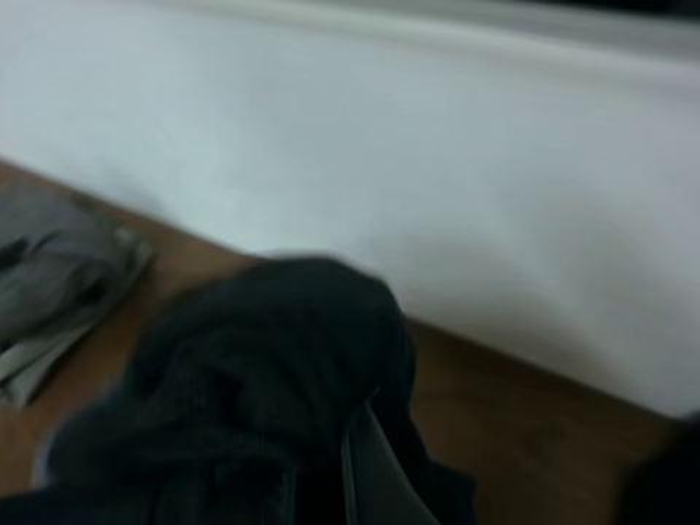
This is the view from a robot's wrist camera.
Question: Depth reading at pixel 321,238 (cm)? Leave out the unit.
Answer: 59.4

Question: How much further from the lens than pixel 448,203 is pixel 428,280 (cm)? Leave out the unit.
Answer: 9.7

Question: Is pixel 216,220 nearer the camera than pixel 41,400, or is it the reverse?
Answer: pixel 41,400

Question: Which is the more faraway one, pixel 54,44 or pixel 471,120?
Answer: pixel 54,44

